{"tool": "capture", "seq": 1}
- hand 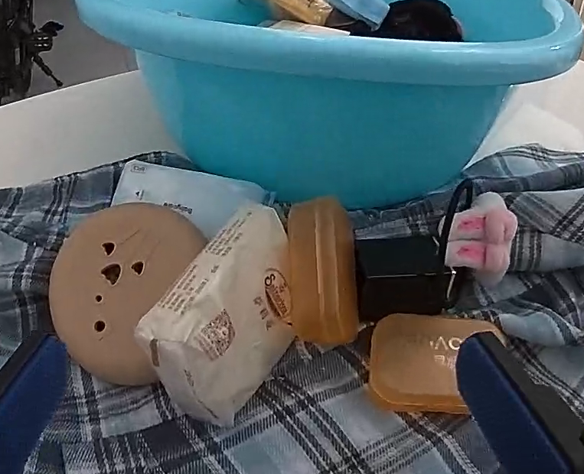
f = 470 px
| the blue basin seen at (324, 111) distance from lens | 19 centimeters |
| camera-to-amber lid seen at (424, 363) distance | 19 centimeters |
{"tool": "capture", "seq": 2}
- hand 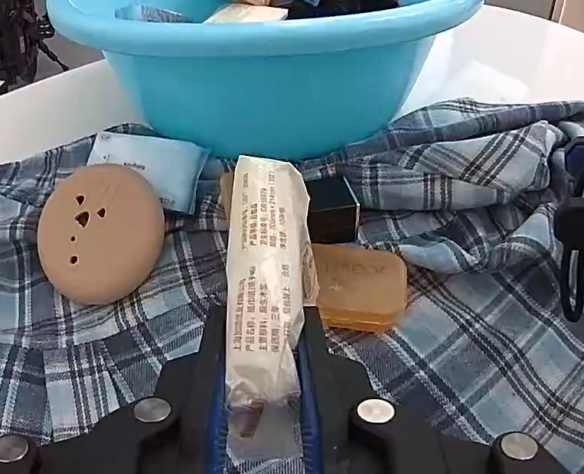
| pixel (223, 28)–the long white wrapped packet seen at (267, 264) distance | 13 centimeters |
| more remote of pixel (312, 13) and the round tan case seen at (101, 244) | Pixel (312, 13) |
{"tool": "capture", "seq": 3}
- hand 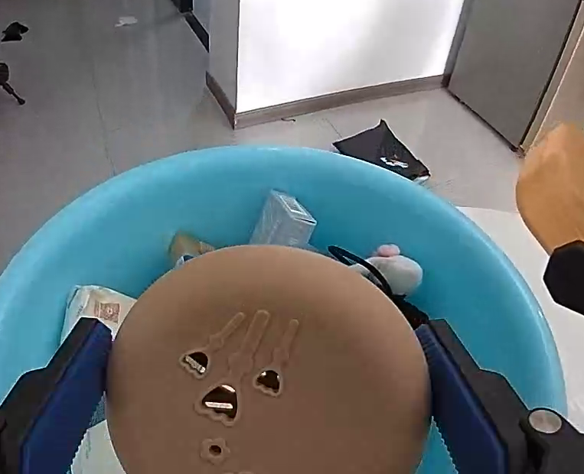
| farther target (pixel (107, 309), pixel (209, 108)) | Pixel (209, 108) |
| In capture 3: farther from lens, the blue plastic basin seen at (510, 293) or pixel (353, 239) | Pixel (353, 239) |
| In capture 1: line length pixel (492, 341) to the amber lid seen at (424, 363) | 9 centimeters |
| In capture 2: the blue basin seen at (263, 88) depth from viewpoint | 24 centimeters |
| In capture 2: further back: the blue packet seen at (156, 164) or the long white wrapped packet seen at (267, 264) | The blue packet |
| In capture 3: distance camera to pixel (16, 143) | 150 centimeters |
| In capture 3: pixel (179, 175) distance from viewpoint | 29 centimeters |
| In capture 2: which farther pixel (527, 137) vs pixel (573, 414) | Pixel (527, 137) |
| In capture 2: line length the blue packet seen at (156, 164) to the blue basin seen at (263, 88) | 8 centimeters |
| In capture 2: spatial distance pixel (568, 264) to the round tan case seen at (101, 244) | 22 centimeters |
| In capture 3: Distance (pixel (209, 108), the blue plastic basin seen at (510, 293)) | 161 centimeters |
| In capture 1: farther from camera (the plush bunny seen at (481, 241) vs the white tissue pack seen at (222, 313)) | The plush bunny |
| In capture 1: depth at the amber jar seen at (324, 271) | 18 centimeters |
